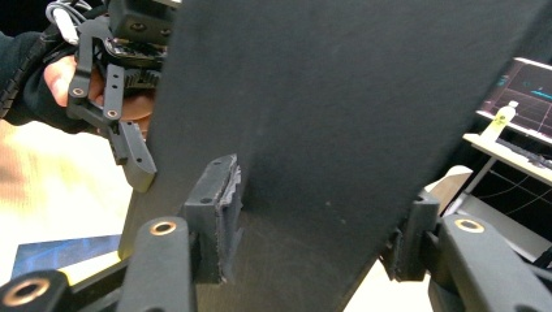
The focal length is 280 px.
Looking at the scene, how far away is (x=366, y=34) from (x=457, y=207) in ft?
6.88

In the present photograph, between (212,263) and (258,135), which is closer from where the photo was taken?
(212,263)

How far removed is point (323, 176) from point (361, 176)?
13mm

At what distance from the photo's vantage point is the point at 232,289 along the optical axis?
127 millimetres

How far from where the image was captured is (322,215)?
9.5 cm

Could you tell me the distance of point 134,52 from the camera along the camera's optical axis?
0.20 meters

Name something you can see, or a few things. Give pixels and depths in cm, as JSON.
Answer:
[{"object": "dark cover", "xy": [339, 117], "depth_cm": 9.0}]

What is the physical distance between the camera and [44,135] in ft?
1.30

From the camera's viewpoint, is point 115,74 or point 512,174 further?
point 512,174

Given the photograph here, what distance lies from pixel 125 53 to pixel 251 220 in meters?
0.15

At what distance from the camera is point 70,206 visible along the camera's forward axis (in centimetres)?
30.9

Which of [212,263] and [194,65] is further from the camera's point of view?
[194,65]

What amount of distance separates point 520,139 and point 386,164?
199.4cm

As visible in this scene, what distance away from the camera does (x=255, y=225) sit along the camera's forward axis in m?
0.12

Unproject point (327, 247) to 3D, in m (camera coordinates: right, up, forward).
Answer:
(0.017, -0.030, 0.094)

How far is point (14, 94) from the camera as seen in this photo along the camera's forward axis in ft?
0.81

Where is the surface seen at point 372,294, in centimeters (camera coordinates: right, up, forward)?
(12.5, -17.5, 35.7)

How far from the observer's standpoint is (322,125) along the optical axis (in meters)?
0.09
